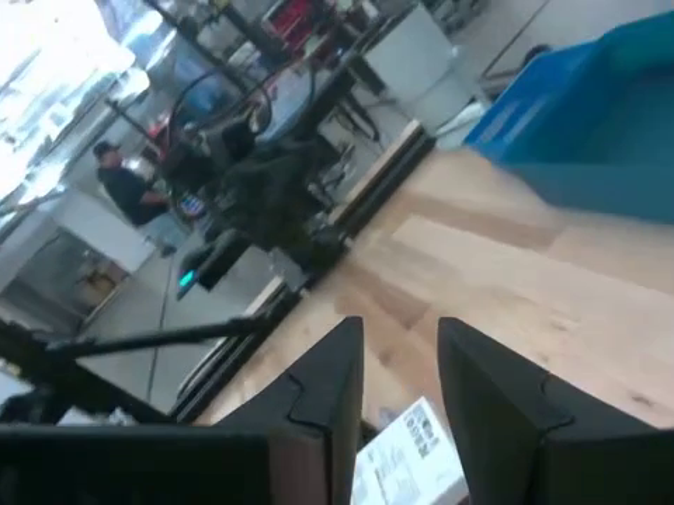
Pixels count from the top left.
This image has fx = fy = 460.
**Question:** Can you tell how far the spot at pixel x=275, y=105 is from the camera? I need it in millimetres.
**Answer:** Looks like 1280mm.

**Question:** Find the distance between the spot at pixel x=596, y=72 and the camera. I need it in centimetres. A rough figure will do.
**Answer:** That's 45cm.

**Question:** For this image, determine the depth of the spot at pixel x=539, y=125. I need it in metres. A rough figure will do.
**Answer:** 0.44m.

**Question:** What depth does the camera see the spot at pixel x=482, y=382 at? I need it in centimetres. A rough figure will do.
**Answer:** It's roughly 8cm from the lens.

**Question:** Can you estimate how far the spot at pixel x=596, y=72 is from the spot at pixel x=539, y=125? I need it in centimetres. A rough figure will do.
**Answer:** Approximately 8cm.

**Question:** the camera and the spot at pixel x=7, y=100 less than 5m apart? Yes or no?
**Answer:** Yes.

